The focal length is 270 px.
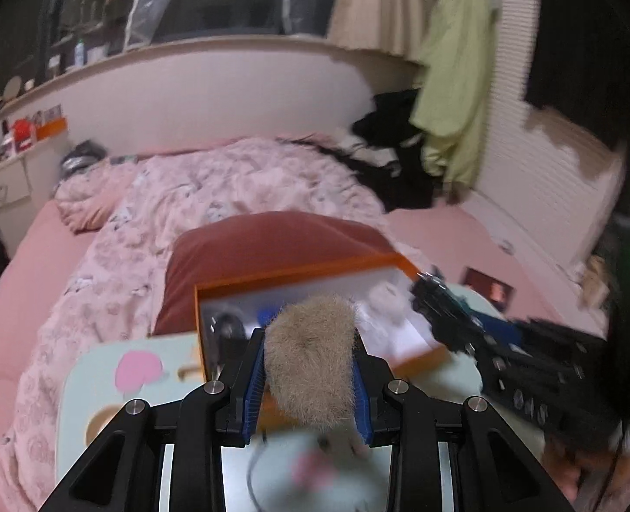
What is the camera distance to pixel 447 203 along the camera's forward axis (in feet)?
3.604

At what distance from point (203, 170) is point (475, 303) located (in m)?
0.766

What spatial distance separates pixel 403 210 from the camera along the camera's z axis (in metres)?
0.972

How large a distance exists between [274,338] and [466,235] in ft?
3.270

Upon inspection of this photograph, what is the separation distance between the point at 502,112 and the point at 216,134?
1.224 m

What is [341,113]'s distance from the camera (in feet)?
3.888

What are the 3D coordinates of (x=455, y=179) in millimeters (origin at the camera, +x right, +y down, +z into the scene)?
(583, -319, 964)

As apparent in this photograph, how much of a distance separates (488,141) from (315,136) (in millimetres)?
808

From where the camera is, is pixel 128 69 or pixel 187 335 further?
pixel 128 69

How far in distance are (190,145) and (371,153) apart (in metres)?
0.839

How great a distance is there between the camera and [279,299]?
26.1cm

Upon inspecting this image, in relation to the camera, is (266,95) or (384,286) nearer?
(384,286)

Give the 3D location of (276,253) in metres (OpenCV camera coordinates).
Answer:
(-0.046, -0.003, 0.311)

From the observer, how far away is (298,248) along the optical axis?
0.321 metres

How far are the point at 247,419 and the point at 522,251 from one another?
3.498ft

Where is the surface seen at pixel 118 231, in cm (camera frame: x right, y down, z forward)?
(-45.0, -6.0, 49.3)

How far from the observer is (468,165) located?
91.5 cm

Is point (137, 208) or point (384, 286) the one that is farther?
point (137, 208)

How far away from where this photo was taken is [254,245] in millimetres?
315

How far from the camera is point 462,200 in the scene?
1.056 meters

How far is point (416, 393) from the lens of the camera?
0.232 feet

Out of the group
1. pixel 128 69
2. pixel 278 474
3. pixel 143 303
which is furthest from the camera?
pixel 128 69

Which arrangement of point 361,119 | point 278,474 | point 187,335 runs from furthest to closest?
point 361,119, point 187,335, point 278,474
